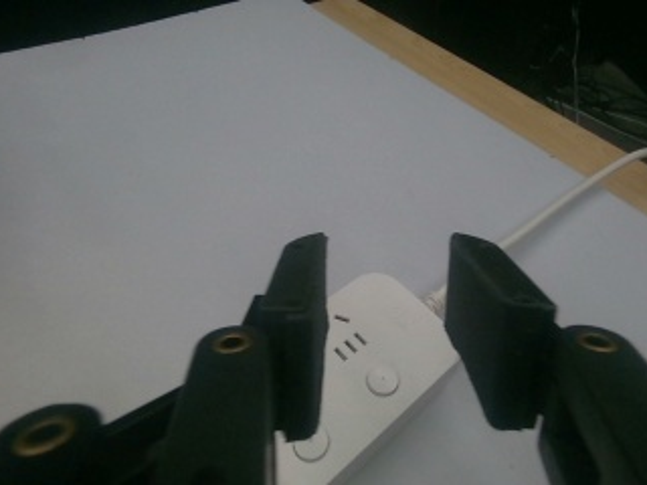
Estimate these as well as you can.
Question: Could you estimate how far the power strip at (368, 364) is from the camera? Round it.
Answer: 20 cm

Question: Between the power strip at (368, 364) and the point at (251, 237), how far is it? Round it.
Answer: 13 cm

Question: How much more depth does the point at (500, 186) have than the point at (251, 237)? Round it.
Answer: 4 cm

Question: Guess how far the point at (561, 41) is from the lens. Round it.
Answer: 171 cm

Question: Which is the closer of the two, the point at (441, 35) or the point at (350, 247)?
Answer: the point at (350, 247)

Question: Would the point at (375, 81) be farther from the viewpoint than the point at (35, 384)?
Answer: yes

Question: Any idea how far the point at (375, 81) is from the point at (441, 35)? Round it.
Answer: 159 cm

